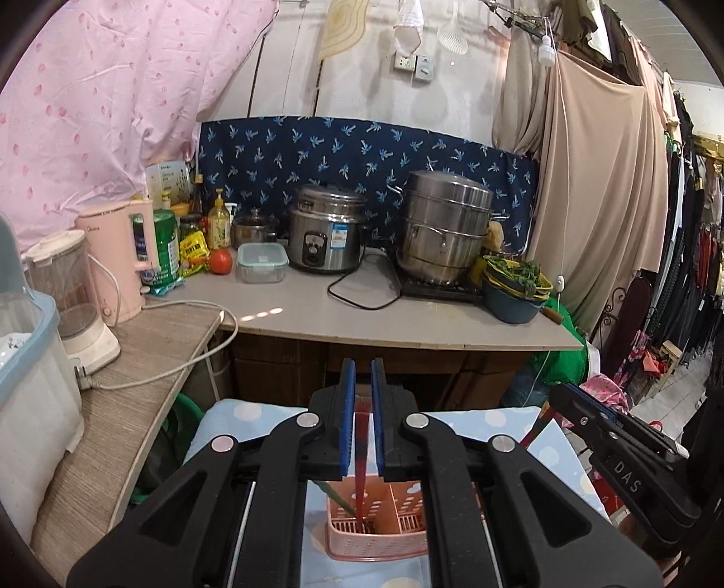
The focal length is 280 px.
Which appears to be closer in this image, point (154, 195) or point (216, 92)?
point (154, 195)

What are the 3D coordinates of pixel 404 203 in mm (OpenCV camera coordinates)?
(126, -273, 808)

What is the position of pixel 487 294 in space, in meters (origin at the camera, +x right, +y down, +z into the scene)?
(0.384, 0.002, 0.802)

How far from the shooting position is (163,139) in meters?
0.65

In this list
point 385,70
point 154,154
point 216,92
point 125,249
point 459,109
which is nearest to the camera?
point 125,249

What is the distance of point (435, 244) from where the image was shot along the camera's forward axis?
2.488 feet

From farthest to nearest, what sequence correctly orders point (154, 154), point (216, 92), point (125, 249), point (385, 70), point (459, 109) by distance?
point (459, 109) → point (385, 70) → point (216, 92) → point (154, 154) → point (125, 249)

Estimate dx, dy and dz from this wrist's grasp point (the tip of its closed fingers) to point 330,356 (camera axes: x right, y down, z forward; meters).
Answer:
(-0.087, 0.135, 0.603)

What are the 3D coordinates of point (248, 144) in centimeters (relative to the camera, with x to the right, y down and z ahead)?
(-44.5, -58.2, 90.6)

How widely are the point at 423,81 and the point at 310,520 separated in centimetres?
140.8

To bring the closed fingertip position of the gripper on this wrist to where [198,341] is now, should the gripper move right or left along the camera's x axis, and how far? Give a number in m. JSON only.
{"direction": "left", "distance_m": 0.304}

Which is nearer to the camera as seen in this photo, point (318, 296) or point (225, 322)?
point (225, 322)

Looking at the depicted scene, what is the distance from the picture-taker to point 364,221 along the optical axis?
33.58 inches

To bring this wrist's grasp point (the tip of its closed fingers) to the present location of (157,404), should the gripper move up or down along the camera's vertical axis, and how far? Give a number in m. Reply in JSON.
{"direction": "down", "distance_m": 0.127}

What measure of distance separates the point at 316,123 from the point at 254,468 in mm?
1082

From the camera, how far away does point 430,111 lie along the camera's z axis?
3.240 ft

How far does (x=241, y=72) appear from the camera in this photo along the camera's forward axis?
0.83 meters

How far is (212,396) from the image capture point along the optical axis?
0.63 meters

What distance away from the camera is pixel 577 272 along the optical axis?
1.06 m

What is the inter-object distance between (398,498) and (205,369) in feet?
1.80

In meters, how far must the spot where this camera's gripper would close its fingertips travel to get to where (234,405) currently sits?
0.40

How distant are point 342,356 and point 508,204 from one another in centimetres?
89.4

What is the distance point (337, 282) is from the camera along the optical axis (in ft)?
2.72

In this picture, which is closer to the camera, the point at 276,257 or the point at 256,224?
the point at 276,257

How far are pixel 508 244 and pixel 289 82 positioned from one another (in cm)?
114.1

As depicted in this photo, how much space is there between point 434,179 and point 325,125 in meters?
0.50

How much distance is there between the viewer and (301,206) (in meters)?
0.79
